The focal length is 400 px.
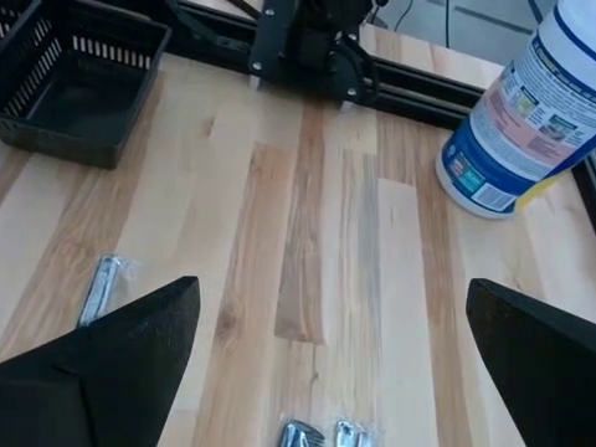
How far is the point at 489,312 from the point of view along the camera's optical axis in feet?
0.316

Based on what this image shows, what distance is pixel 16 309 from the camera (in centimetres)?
26.8

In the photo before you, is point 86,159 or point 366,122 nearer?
point 86,159

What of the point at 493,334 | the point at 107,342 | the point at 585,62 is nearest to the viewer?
the point at 107,342

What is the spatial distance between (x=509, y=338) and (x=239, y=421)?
8.87 inches

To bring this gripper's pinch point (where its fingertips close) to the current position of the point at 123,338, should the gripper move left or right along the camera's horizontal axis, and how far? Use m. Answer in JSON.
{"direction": "left", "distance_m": 0.041}

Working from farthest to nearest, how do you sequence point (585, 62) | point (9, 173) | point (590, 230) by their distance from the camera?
point (590, 230) → point (9, 173) → point (585, 62)

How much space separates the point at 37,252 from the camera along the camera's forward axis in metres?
0.291

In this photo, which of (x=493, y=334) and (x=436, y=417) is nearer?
(x=493, y=334)

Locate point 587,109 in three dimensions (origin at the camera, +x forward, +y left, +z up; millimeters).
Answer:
(304, -220, 86)

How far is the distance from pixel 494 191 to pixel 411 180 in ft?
0.269

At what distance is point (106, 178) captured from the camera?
1.110 feet

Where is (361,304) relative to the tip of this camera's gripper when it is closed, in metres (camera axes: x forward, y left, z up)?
(0.228, -0.043, -0.049)

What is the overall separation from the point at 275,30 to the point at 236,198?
219 mm

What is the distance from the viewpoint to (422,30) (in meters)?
2.360

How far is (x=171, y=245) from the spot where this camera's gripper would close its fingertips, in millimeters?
240

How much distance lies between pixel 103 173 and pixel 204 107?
0.124 m

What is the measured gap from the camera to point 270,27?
18.03 inches

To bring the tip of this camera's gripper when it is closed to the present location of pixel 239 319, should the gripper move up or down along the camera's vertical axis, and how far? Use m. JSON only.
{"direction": "down", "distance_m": 0.054}

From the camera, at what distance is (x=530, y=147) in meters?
0.345

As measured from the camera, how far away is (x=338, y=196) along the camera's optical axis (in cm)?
39.3

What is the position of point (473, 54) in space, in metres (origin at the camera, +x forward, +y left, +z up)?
(2.369, -1.036, 1.000)

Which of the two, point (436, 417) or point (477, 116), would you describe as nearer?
point (436, 417)

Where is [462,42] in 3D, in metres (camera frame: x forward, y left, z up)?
(2.412, -0.988, 1.085)

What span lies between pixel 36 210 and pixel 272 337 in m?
0.206

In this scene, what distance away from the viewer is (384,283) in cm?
35.4

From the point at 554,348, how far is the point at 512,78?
332 mm
